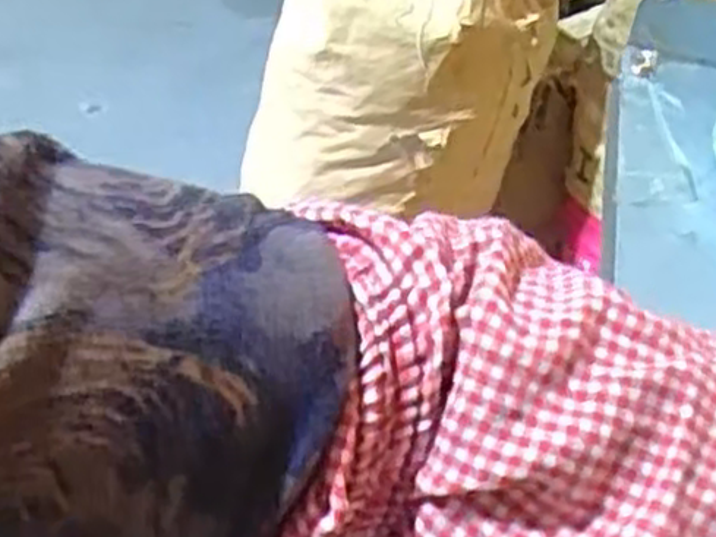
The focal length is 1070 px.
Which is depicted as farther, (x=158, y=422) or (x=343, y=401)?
(x=343, y=401)

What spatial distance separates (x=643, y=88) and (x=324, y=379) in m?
0.382

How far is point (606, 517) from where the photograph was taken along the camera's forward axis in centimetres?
25.0

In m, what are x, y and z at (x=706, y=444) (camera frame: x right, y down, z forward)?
(0.083, 0.042, 0.249)

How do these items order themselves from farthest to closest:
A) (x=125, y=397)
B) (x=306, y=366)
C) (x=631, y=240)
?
1. (x=631, y=240)
2. (x=306, y=366)
3. (x=125, y=397)

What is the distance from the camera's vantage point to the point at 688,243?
0.485 meters

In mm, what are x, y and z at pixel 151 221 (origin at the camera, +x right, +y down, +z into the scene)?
(-43, -10, 231)

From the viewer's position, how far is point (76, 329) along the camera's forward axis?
0.210 meters

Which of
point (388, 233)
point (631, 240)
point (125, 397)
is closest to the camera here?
point (125, 397)

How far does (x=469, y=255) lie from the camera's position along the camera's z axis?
0.891 feet

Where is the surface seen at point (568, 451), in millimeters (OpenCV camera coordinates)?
(49, 42, 244)

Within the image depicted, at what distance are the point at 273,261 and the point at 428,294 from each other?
0.041m

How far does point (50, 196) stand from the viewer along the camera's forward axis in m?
0.224

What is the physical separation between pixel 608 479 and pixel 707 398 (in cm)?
3.2

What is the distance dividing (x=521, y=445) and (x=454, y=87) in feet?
3.353

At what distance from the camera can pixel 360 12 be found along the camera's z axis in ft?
3.888

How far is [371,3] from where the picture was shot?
3.901ft

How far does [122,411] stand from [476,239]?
10.2 cm

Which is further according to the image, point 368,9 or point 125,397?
point 368,9

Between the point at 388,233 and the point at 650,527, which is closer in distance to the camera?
the point at 650,527

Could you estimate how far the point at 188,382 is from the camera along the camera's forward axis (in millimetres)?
221

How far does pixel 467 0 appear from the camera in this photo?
1.159 metres

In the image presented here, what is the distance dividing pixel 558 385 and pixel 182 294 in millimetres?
90
